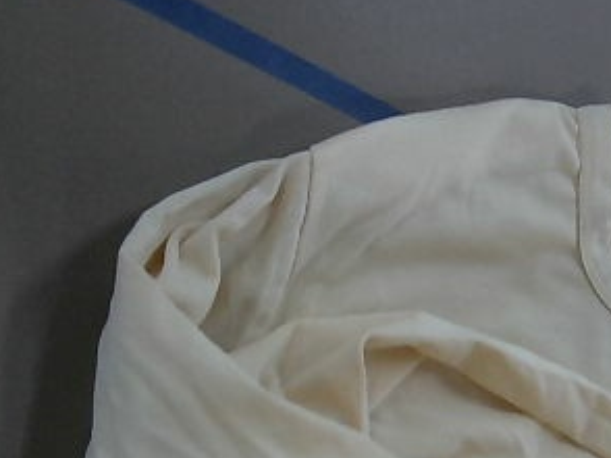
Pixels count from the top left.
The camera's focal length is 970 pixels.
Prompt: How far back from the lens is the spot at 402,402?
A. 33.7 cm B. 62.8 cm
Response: A

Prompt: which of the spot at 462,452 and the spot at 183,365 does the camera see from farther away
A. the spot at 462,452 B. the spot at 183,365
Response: A

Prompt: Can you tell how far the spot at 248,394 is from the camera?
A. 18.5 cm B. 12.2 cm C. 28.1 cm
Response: C

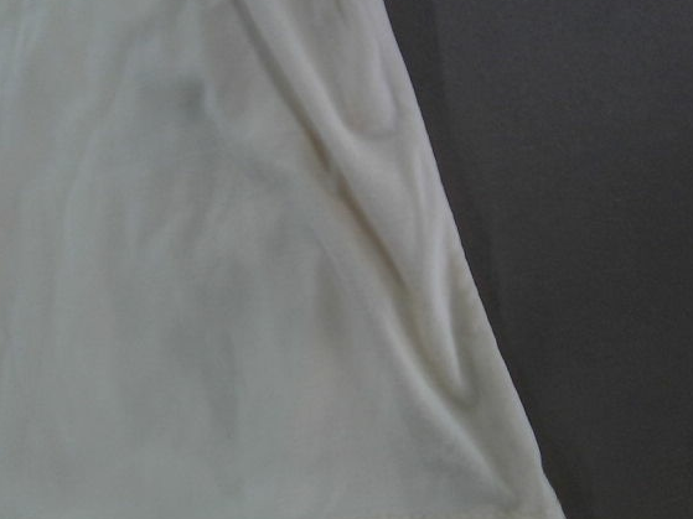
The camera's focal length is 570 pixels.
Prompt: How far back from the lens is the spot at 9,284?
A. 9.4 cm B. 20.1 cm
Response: B

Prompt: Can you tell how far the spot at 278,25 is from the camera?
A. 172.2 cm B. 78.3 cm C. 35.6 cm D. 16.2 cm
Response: D

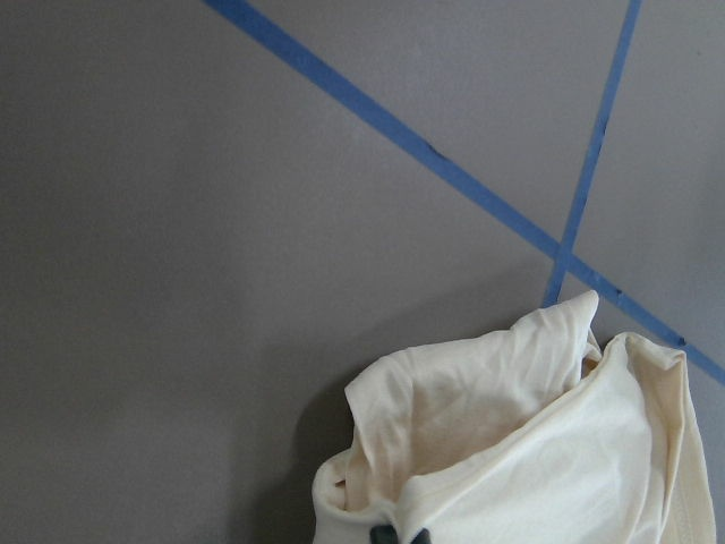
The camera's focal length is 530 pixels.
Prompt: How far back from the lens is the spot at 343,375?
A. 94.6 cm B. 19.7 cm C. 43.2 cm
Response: B

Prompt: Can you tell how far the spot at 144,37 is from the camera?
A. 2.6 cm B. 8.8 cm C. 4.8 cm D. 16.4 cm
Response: D

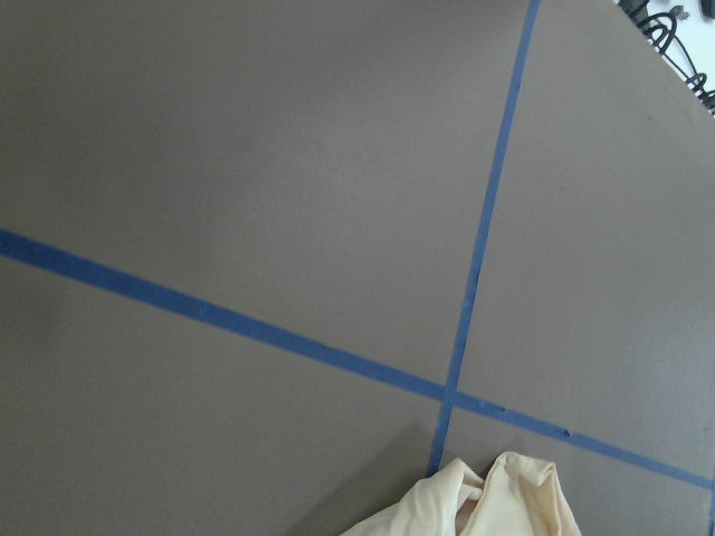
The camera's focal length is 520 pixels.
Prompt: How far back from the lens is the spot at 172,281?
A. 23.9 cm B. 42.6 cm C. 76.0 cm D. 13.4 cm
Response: A

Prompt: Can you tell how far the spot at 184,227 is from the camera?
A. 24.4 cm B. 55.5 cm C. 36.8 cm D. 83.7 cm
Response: A

